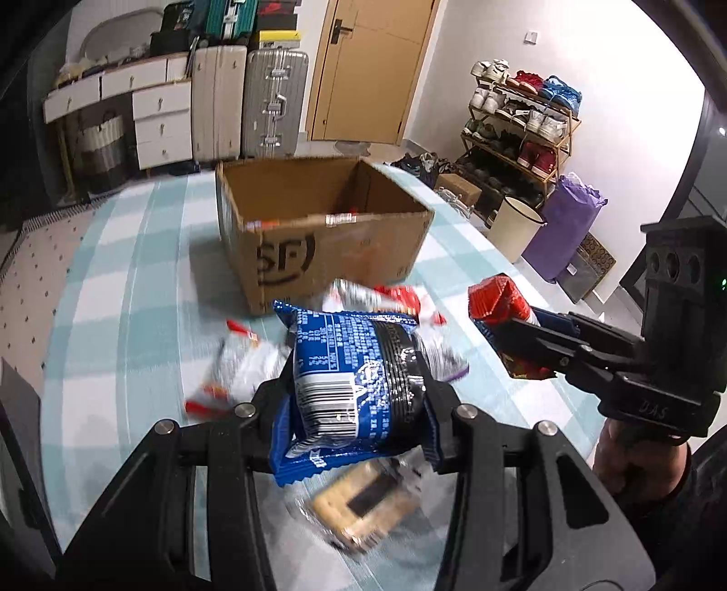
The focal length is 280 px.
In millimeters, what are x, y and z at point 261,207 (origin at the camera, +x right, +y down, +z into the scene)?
(-138, -114, 378)

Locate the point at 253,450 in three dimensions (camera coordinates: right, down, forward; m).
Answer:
(-0.028, 0.045, 0.064)

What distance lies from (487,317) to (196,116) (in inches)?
69.75

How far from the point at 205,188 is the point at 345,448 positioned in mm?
546

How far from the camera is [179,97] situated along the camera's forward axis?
1067 millimetres

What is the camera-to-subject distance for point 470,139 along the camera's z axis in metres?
1.640

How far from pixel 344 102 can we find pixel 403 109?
0.658m

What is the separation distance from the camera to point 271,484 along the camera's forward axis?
0.181m

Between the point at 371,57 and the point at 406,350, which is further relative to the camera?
the point at 371,57

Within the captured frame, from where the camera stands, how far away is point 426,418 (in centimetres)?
8.3

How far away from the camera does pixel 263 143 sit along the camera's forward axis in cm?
153.5

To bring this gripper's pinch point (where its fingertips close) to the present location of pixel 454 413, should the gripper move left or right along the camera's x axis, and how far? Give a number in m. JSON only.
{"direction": "right", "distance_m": 0.030}

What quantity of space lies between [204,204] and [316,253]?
30.3cm

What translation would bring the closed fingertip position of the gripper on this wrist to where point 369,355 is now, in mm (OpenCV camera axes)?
(5, -10, -34)

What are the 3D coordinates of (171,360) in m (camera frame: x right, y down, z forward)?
(-0.191, 0.077, 0.235)

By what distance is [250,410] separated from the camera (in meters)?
0.075

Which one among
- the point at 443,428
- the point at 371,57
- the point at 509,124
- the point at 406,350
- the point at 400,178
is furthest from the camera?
the point at 371,57

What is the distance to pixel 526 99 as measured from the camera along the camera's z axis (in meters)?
1.279

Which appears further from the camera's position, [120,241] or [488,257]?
[488,257]

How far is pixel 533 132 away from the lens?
120.9cm

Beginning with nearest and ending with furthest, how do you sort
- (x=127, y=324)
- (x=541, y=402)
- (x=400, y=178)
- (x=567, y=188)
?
(x=127, y=324) → (x=541, y=402) → (x=400, y=178) → (x=567, y=188)

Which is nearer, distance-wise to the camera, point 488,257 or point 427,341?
point 427,341

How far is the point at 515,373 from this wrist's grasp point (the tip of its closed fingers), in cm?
11.1

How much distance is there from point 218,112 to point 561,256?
2.193 meters

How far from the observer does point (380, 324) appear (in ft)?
0.359

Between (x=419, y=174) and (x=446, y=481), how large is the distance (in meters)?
2.020

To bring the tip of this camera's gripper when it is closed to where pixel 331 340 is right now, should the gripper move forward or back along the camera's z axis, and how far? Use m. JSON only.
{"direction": "back", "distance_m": 0.031}
